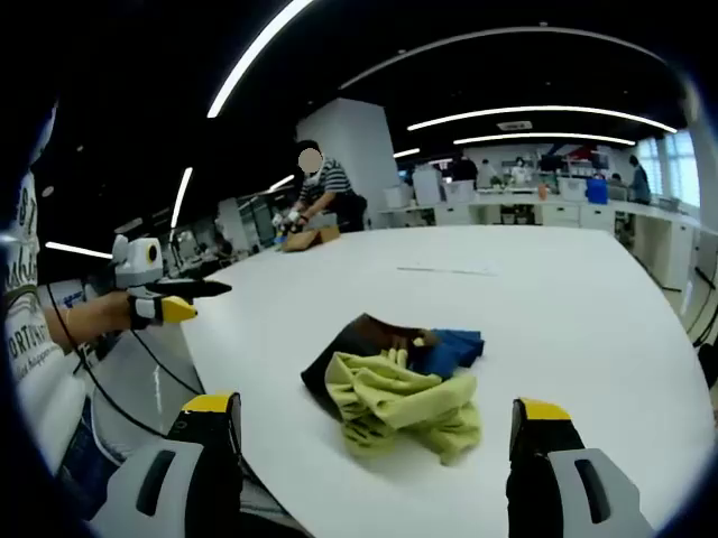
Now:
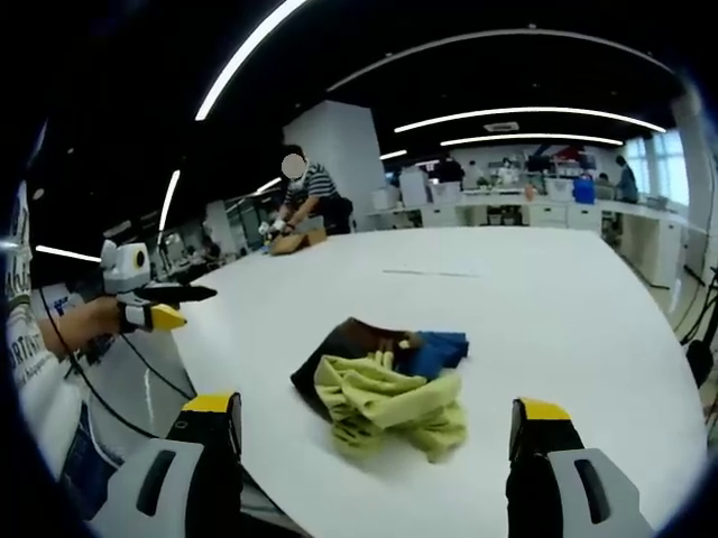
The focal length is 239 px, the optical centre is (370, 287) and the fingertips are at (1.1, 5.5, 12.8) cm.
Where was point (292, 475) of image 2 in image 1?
[298, 476]
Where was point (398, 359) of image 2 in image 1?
[412, 357]
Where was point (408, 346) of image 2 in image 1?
[423, 344]
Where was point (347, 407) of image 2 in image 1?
[358, 406]
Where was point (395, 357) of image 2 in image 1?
[409, 355]
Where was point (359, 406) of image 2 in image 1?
[371, 405]
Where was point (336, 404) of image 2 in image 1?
[347, 402]
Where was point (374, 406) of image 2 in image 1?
[386, 405]
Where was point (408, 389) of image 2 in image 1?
[423, 388]
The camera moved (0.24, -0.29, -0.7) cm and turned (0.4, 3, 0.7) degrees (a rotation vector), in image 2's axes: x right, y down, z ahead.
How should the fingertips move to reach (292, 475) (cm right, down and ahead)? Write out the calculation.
Same point in image 1: (298, 476)
Lens distortion: too large to triangulate
Depth by eye ≈ 17.4 cm
Right of the camera ≈ -7.9 cm
Down from the camera ≈ 18.9 cm
Offset = (right, down, depth) − fingertips = (-7.9, 18.9, 17.4) − (1.1, 5.5, 12.8) = (-9.0, 13.4, 4.6) cm
Between the fingers? no
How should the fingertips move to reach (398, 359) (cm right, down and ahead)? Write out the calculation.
Same point in image 1: (412, 357)
Lens distortion: small
Without the rotation = (412, 357) rotated by (-0.4, -3, -0.7) degrees = (400, 358)
Shift in x = 400 − 398 = 2 px, too small to triangulate
Depth by eye ≈ 24.2 cm
Right of the camera ≈ 2.9 cm
Down from the camera ≈ 7.6 cm
Offset = (right, down, depth) − fingertips = (2.9, 7.6, 24.2) − (1.1, 5.5, 12.8) = (1.8, 2.1, 11.4) cm
Between the fingers? no
